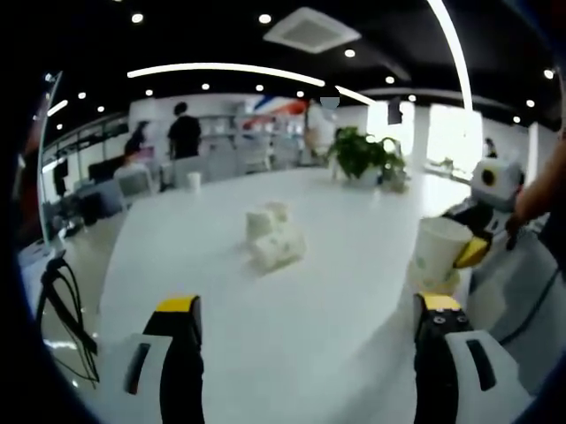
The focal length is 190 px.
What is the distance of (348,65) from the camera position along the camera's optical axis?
121.33 inches

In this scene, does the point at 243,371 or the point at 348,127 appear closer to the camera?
the point at 243,371

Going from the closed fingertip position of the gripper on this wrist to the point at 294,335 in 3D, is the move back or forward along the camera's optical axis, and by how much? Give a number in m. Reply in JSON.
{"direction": "forward", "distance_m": 0.083}

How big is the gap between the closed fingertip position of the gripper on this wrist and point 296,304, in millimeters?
156

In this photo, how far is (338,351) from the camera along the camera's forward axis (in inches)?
7.24

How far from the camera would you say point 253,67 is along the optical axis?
2768 millimetres

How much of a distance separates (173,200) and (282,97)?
5781 millimetres

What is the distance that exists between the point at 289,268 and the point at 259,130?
5.525m

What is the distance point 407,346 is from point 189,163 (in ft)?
3.913

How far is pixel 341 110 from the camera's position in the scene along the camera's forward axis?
559.9 cm

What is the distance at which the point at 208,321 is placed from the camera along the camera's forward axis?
21.0cm

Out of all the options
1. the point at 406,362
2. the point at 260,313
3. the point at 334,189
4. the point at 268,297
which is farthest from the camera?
the point at 334,189

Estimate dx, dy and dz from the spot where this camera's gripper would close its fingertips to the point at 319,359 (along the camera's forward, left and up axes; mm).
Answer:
(49, -23, -116)

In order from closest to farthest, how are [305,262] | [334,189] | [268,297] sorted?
[268,297], [305,262], [334,189]

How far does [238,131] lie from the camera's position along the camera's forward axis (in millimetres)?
4661

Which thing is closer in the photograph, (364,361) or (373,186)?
(364,361)

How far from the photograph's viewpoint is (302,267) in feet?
1.126

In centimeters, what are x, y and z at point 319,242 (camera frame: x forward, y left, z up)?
(42.7, -3.9, -5.8)

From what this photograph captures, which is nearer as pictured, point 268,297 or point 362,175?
point 268,297

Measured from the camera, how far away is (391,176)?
0.872 m

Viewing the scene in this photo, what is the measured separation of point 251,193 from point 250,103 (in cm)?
514.0

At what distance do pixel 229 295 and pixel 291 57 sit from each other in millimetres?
4301

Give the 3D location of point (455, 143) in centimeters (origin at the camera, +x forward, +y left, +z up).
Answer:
(334.0, -390.8, 187.9)

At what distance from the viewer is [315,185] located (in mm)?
931

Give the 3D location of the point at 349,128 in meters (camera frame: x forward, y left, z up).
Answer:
(0.896, -0.249, 0.468)

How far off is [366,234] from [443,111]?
5.335 metres

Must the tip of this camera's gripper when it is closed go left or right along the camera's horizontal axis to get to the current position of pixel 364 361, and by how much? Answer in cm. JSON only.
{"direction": "right", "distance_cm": 7.6}
